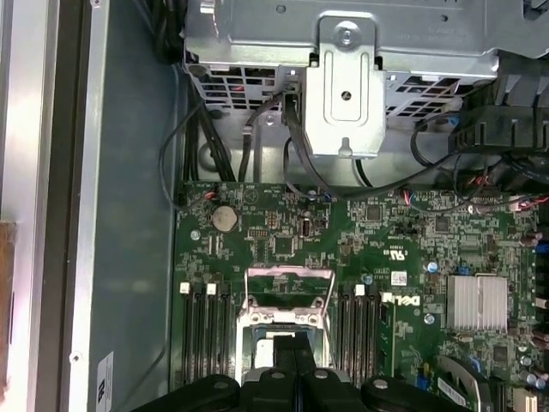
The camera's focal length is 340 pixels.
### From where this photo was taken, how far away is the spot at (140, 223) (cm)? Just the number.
19.9

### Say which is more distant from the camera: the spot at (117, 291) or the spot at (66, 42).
spot at (117, 291)

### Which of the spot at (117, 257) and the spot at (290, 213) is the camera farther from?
spot at (290, 213)

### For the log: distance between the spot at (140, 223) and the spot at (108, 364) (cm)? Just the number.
7.6

